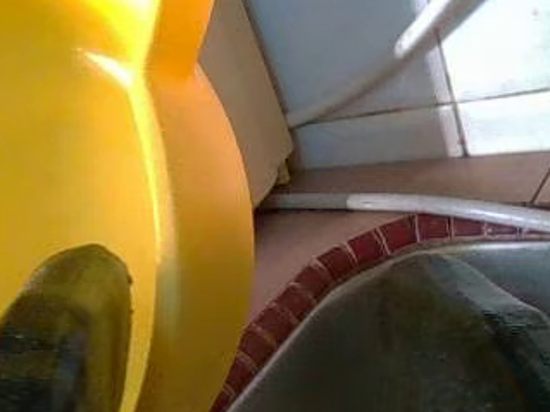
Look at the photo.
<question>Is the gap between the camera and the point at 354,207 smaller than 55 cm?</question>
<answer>yes</answer>
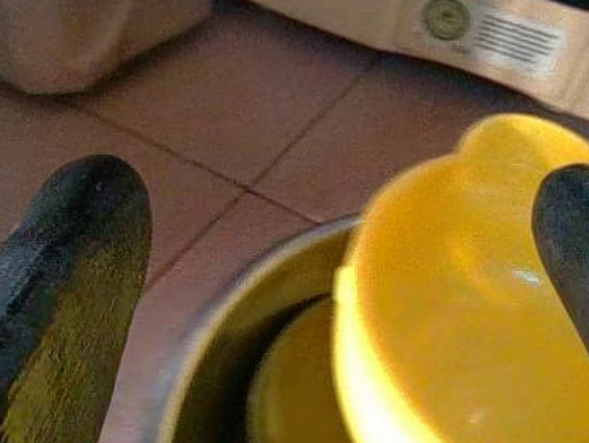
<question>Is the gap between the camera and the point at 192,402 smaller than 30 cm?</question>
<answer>yes</answer>
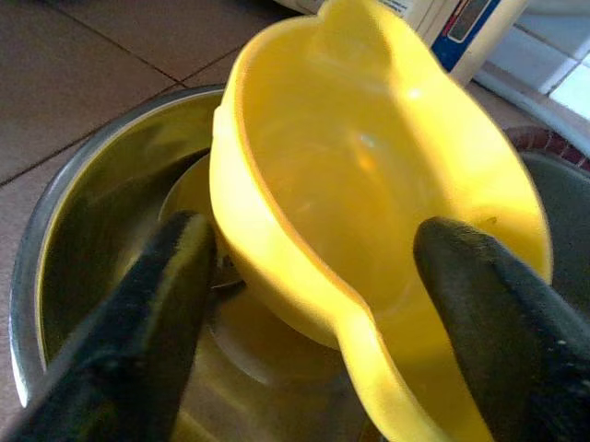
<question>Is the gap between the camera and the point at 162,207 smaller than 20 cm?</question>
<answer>yes</answer>
